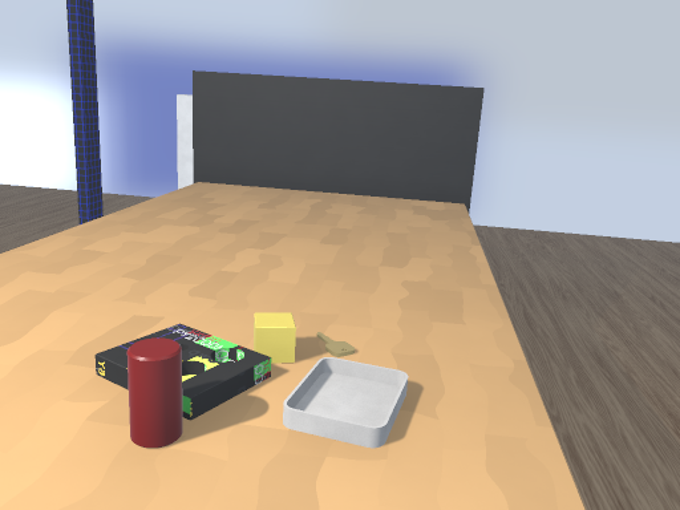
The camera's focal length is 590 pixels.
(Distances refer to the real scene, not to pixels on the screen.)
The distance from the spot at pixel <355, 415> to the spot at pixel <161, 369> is 13 centimetres.
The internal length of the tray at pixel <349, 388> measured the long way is 8 centimetres.
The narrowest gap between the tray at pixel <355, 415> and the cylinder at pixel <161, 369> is 6 centimetres.
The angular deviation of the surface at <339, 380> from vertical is 88°.
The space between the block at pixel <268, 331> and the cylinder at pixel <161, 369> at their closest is 9 centimetres.
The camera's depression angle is 15°.
